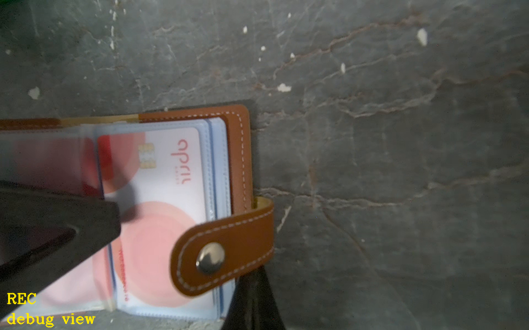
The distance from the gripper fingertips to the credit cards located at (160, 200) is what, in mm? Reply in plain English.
The fingertips are 56 mm from the credit cards located at (160, 200).
